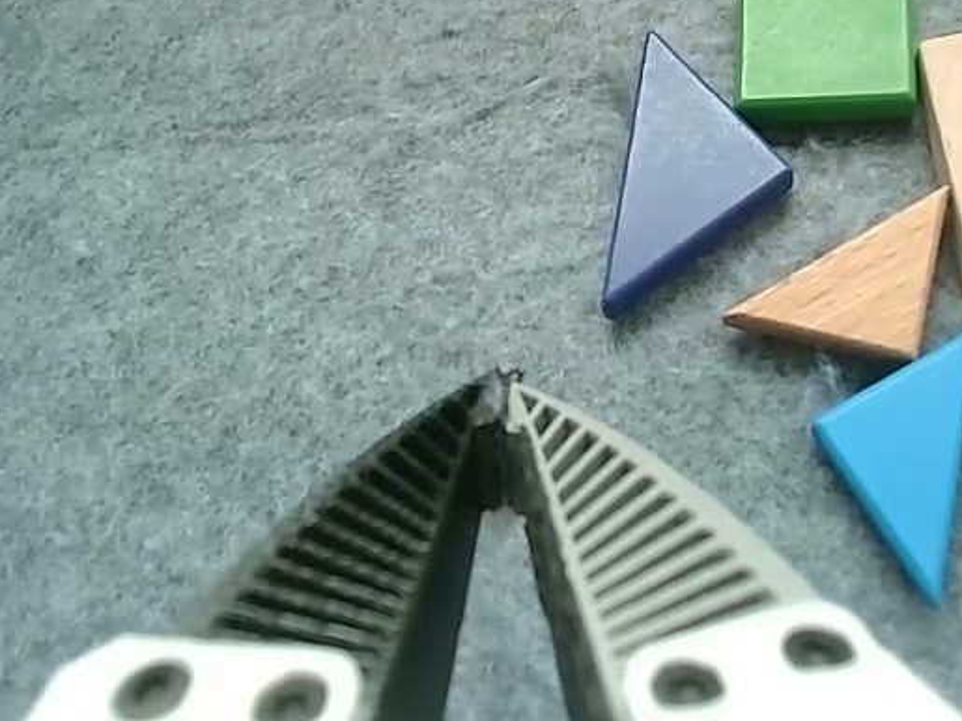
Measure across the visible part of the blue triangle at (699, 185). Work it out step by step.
Real span ≈ 3.1 cm
Edges: (624, 173), (777, 199)
Apparent span = √((777 − 624)² + (199 − 173)²) = 155 px
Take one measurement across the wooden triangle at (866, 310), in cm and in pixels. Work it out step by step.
Real span ≈ 2.2 cm
Edges: (833, 251), (894, 357)
Apparent span = √((894 − 833)² + (357 − 251)²) = 122 px
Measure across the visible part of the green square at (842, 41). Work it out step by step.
Real span ≈ 3.4 cm
Edges: (740, 46), (915, 39)
Apparent span = √((915 − 740)² + (46 − 39)²) = 175 px
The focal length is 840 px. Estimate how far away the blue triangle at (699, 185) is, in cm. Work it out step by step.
Depth = focal length × real span / apparent span = 840 × 3.1 / 155 = 16.8 cm
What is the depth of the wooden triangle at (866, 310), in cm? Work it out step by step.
Depth = focal length × real span / apparent span = 840 × 2.2 / 122 = 15.1 cm
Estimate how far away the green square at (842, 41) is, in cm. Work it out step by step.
Depth = focal length × real span / apparent span = 840 × 3.4 / 175 = 16.3 cm
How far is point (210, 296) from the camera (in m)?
0.200
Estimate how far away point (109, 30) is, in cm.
24.3
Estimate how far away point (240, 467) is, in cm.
18.2
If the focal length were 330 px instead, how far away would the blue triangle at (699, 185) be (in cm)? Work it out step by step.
Depth = focal length × real span / apparent span = 330 × 3.1 / 155 = 6.6 cm
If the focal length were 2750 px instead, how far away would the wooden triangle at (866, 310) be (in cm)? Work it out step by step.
Depth = focal length × real span / apparent span = 2750 × 2.2 / 122 = 49.6 cm
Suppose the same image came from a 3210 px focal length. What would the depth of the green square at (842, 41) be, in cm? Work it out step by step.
Depth = focal length × real span / apparent span = 3210 × 3.4 / 175 = 62.4 cm
